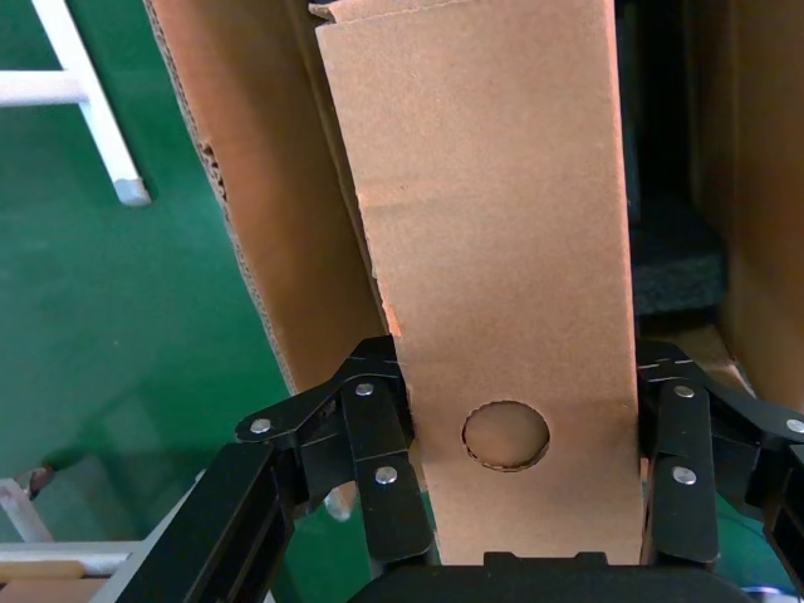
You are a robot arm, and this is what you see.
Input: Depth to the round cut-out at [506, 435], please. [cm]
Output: about 13.5 centimetres
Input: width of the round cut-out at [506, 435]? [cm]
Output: about 2.2 centimetres
